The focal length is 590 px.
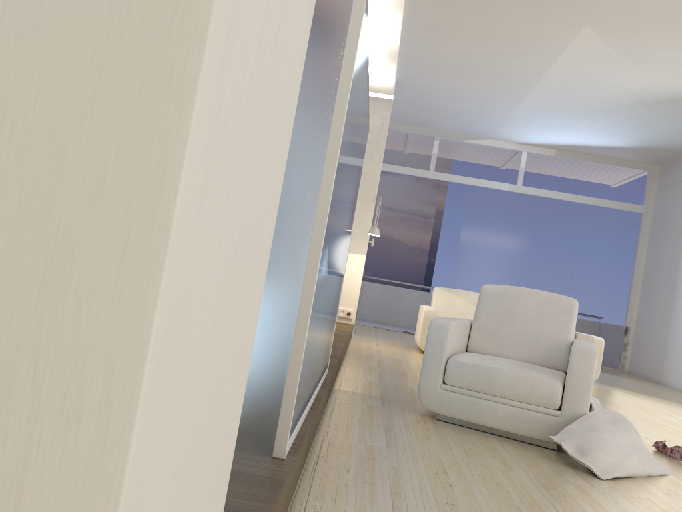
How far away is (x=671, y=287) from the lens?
903cm

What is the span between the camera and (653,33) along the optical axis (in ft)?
18.9

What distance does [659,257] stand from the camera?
31.4 feet

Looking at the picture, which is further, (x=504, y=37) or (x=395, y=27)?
(x=504, y=37)

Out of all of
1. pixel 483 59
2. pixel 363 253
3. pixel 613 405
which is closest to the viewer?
pixel 613 405

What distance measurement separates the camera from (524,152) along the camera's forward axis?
10287 millimetres

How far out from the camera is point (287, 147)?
706 mm

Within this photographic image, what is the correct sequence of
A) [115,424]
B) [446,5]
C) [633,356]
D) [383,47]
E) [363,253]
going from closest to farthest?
[115,424]
[446,5]
[383,47]
[363,253]
[633,356]

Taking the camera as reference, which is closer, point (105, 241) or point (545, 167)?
point (105, 241)

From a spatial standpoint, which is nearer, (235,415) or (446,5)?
(235,415)

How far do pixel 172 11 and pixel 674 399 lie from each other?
8.01m

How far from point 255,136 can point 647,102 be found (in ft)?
26.8

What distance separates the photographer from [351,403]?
3.43m

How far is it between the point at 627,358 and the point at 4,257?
11025 millimetres

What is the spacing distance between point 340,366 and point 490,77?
15.5 feet

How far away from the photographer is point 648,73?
21.7 ft

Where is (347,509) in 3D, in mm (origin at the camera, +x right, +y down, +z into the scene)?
(19, 779, 1817)

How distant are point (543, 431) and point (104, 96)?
3201mm

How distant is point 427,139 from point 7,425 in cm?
1075

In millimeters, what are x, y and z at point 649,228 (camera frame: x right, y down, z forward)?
(5272, -472, 10087)

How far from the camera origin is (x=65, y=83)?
1.23 ft

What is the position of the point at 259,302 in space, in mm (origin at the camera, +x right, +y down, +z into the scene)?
(-97, 55, 699)

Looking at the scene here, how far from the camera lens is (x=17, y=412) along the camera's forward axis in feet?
1.20
